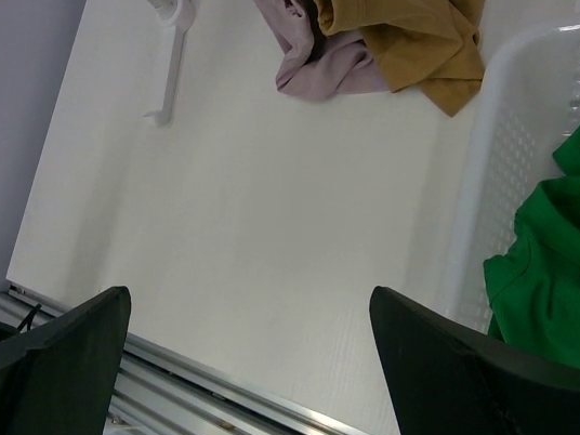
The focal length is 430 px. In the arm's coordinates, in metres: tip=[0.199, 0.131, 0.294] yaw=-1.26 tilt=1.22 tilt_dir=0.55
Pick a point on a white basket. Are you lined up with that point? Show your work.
White basket: pixel (537, 95)
Going straight down, the gripper lands at: (428, 330)
Offset right in the image ≈ 0.111 m
Offset up in the image ≈ 0.162 m
Image right, in the arm's axes = (cos(yaw), sin(yaw)) = (cos(-1.26), sin(-1.26)) = (0.306, -0.952)
Image up, in the arm's axes = (-sin(yaw), cos(yaw)) = (0.952, 0.306)
Move = offset right × image right + offset up × image up = 0.111 × (0.306, -0.952) + 0.162 × (0.952, 0.306) = (0.188, -0.056) m
New position = tip + move = (0.199, 0.131) + (0.188, -0.056) = (0.387, 0.075) m
Length of the move = √(0.188² + (-0.056)²) = 0.196 m
Lined up (within 0.02 m)? 0.196 ≥ 0.02, so no
